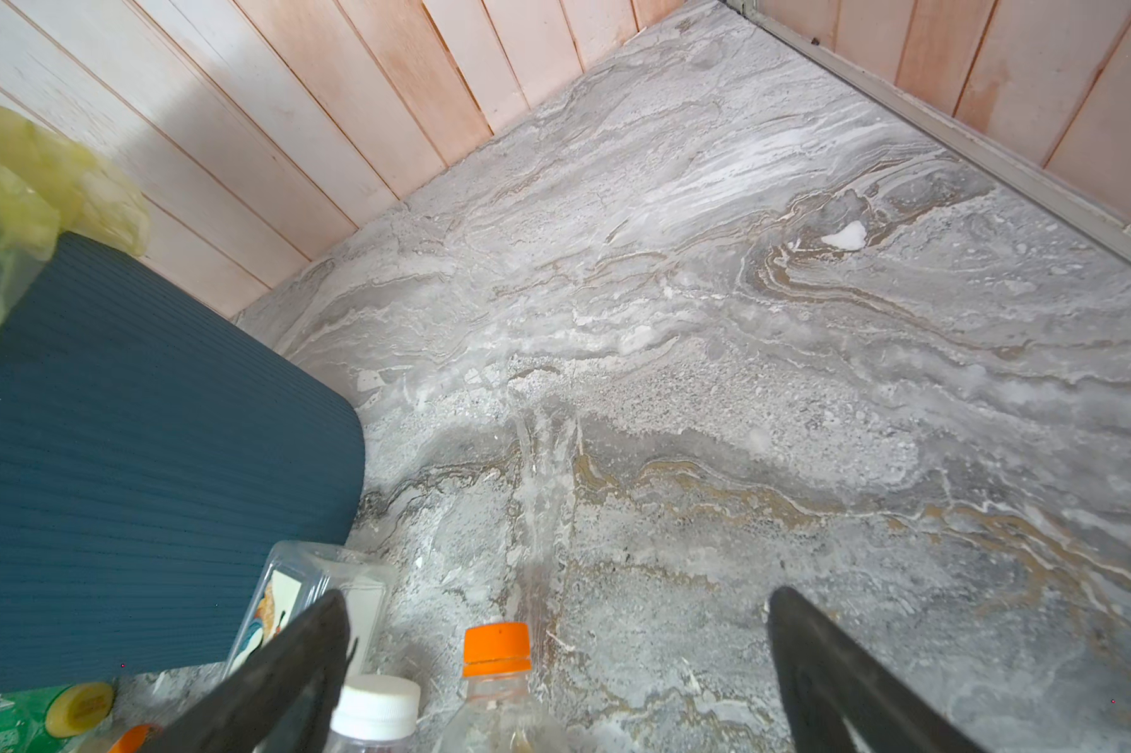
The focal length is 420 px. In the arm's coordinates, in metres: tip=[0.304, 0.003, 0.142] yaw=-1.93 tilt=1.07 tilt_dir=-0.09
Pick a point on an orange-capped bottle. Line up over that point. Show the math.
Orange-capped bottle: pixel (498, 660)
Spot straight below the gripper: (673, 628)
Offset right in the picture ≈ -0.071 m
Offset up in the picture ≈ -0.011 m
Picture right, in the arm's axes = (cos(yaw), sin(yaw)) = (cos(-1.93), sin(-1.93)) = (-0.352, -0.936)
Picture up, in the arm's axes = (-sin(yaw), cos(yaw)) = (0.936, -0.352)
Move = offset right · picture right + offset up · picture up = -0.071 · (-0.352, -0.936) + (-0.011) · (0.936, -0.352) = (0.015, 0.070) m
Target = tip + move = (0.304, 0.003) + (0.015, 0.070) = (0.319, 0.073) m
Length of the move = √(0.015² + 0.070²) = 0.072 m
Lined up before moving (within 0.02 m)? 0.072 ≥ 0.02, so no
